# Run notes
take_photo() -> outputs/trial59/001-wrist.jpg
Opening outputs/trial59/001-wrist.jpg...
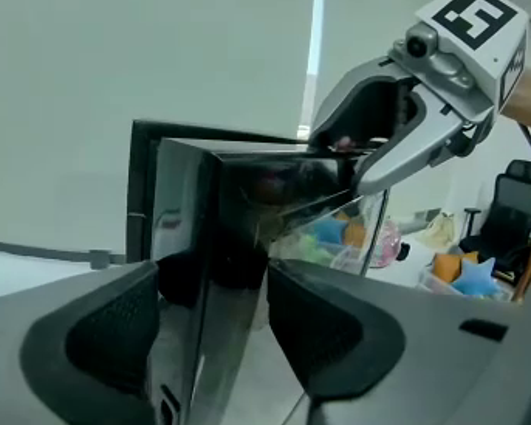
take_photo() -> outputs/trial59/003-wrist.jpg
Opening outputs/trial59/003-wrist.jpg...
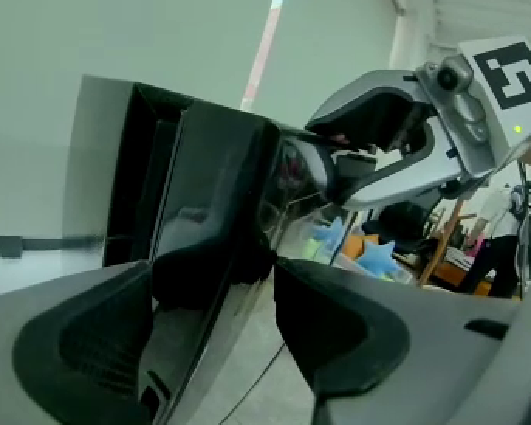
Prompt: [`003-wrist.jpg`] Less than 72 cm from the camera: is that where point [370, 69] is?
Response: No.

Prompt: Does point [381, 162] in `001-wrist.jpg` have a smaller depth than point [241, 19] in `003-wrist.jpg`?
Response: Yes.

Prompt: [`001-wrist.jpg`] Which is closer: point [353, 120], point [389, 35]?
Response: Point [353, 120].

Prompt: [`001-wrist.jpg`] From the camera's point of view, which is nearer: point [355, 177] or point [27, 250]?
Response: Point [355, 177].

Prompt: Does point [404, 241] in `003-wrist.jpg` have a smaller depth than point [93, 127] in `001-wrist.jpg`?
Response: No.

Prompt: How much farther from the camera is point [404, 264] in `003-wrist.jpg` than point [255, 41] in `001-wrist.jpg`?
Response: 161.5 cm.

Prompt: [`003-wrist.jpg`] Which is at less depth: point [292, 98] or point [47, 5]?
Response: Point [47, 5].

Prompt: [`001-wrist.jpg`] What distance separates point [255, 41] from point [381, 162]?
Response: 85.0 cm.

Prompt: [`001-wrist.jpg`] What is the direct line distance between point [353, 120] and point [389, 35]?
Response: 137.0 cm.

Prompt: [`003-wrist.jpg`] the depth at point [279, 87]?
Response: 102.2 cm.

